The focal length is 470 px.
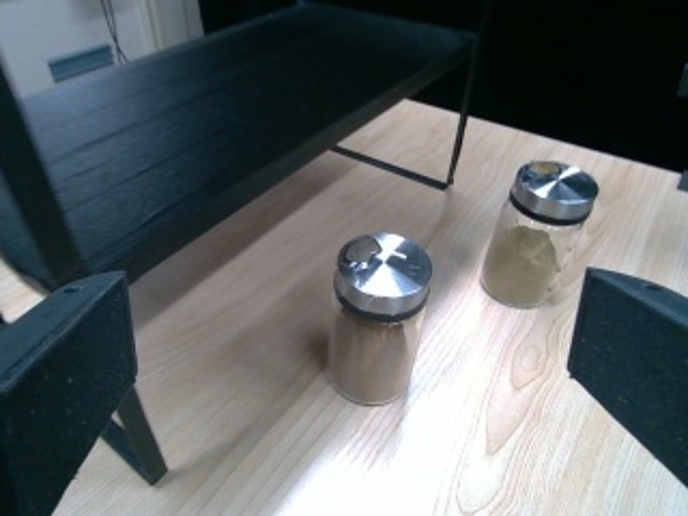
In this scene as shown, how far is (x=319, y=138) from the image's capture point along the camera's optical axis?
0.34m

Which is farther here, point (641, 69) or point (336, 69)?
point (641, 69)

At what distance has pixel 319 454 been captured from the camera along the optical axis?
0.37 m

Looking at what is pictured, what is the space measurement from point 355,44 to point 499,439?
0.41m

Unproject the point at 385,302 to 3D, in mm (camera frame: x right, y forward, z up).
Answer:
(28, 322, -30)

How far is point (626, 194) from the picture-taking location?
0.69 metres

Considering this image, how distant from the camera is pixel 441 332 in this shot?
18.83 inches

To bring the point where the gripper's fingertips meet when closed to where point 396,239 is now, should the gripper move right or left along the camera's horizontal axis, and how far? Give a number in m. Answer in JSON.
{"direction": "right", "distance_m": 0.040}

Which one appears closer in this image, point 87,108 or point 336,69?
point 87,108

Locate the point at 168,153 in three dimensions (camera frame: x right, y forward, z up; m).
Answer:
(-0.118, 0.305, 0.070)

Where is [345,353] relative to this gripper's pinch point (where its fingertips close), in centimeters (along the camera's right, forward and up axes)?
(0.1, 25.7, -6.8)

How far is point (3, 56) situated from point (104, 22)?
339 millimetres

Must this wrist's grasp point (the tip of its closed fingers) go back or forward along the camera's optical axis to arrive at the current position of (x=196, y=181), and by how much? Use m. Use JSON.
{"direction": "forward", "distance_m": 0.167}

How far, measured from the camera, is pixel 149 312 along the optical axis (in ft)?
1.54

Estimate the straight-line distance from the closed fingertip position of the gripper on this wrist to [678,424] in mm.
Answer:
67

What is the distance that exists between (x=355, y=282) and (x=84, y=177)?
0.19 metres

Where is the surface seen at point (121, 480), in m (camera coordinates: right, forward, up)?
(-0.169, 0.339, -0.170)

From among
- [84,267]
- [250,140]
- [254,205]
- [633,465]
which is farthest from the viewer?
[254,205]

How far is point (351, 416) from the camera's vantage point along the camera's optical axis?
15.68 inches

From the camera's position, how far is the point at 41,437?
6.1cm

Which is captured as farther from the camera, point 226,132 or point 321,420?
point 321,420

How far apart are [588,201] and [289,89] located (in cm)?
27.2

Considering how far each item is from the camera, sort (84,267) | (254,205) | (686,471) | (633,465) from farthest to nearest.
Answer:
1. (254,205)
2. (633,465)
3. (84,267)
4. (686,471)

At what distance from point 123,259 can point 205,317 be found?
25.6cm

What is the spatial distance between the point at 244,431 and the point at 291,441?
40 millimetres

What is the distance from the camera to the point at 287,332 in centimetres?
46.4

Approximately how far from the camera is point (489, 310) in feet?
1.66
